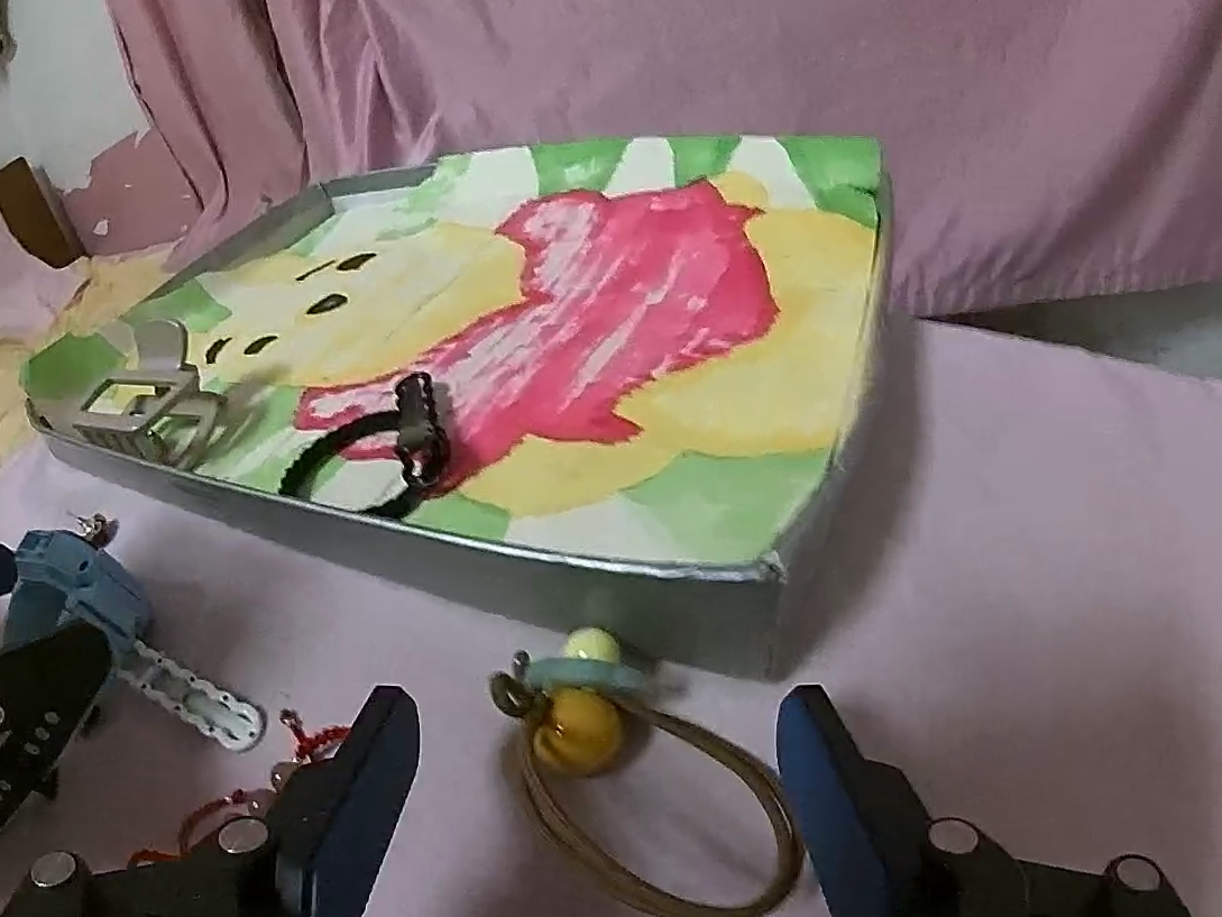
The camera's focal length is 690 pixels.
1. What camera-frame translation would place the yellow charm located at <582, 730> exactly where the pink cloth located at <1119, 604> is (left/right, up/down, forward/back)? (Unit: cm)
13.5 centimetres to the right, 1.9 centimetres up and 0.8 centimetres forward
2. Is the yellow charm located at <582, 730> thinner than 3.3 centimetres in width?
yes
